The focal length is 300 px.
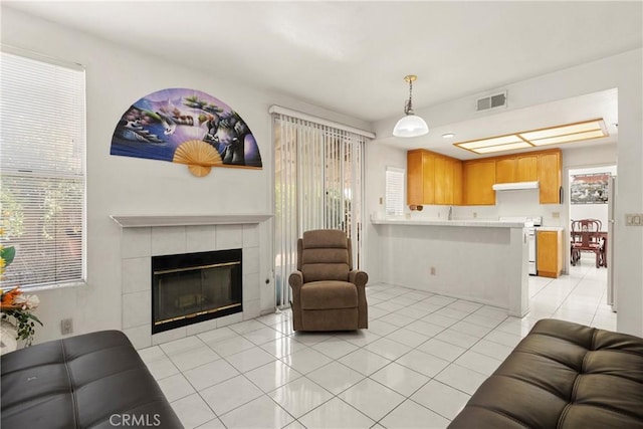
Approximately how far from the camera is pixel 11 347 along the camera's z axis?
189 cm

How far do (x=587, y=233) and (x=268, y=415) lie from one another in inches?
323

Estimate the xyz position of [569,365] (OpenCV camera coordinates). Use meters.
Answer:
(1.14, 0.69, 1.38)

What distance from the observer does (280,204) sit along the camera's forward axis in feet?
12.6

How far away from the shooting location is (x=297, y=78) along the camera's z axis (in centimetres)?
345

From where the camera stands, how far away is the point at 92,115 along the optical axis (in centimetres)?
258

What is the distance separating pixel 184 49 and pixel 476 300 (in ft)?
14.8

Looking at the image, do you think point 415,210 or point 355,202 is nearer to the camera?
point 355,202

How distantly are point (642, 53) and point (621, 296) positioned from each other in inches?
89.7

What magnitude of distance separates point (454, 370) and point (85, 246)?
3200 mm

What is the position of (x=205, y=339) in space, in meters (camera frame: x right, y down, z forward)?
(-1.16, 1.24, 2.99)

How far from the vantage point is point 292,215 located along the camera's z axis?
3986 mm

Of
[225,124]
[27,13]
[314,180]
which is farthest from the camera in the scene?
[314,180]

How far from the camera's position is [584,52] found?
9.43 feet

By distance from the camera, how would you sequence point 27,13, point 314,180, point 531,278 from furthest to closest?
point 531,278
point 314,180
point 27,13

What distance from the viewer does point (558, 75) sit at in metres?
3.24

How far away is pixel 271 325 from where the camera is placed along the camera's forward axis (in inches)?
132

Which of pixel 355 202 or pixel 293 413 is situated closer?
pixel 293 413

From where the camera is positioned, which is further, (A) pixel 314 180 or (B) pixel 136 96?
(A) pixel 314 180

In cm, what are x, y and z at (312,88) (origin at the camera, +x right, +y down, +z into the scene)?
(-11, -156, 373)

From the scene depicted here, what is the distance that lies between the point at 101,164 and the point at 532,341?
11.2 feet

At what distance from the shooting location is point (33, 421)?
968 mm

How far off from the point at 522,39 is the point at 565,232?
15.7 ft
